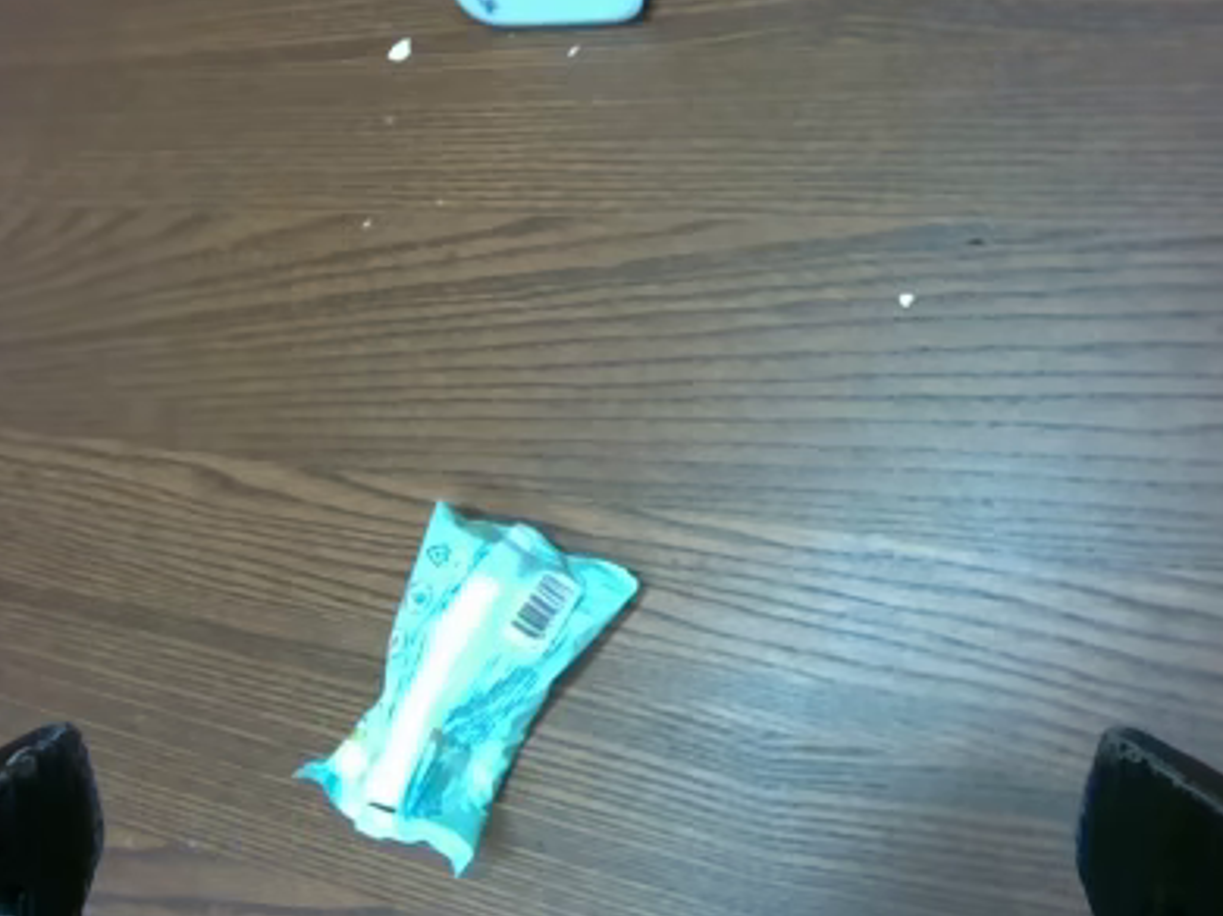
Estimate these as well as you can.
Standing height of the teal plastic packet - 4.6 centimeters
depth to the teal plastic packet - 36.2 centimeters
